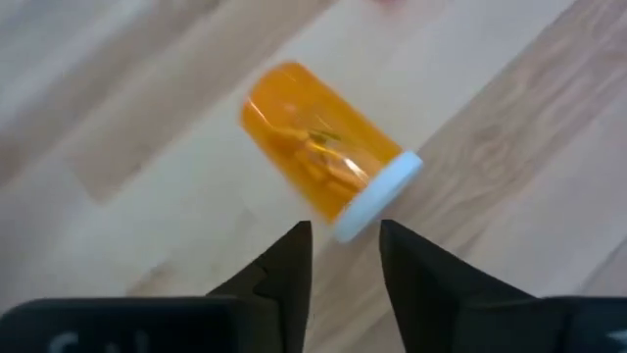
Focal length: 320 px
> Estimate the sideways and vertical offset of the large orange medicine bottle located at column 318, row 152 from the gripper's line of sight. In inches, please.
left 0.4; up 1.0
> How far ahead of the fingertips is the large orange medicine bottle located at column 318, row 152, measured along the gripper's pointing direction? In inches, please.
0.5
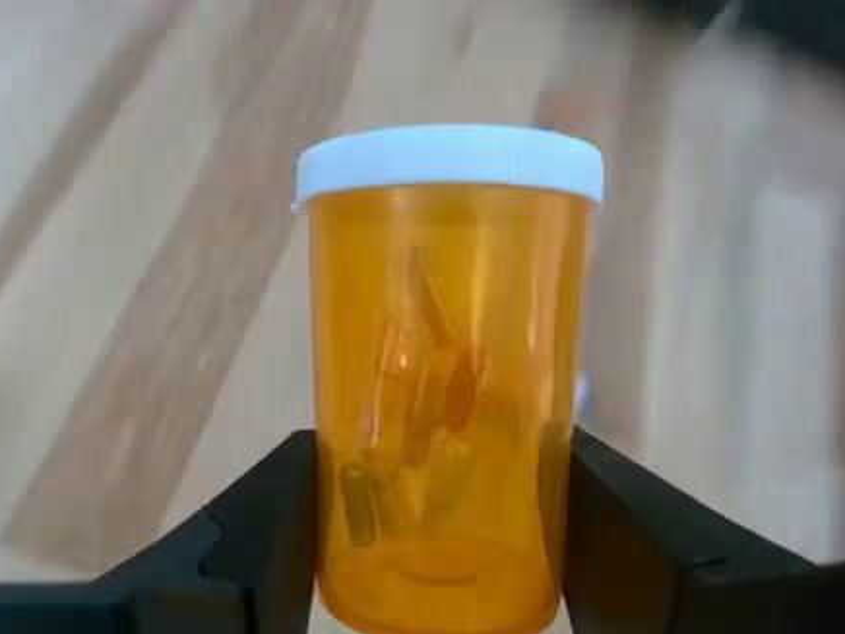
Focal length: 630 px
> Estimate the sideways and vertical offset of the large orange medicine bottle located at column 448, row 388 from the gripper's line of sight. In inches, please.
right 0.0; up 0.9
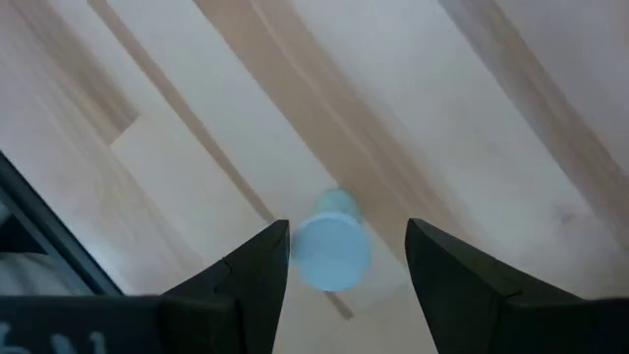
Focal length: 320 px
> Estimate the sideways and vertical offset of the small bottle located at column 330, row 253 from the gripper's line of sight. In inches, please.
left 0.3; down 0.2
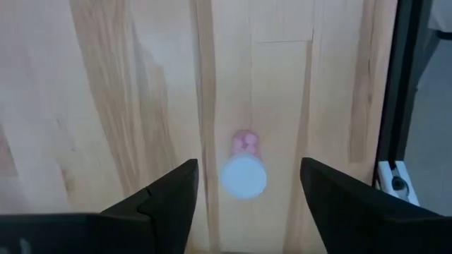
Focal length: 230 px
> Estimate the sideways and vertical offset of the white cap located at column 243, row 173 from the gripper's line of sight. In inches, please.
left 0.1; down 0.5
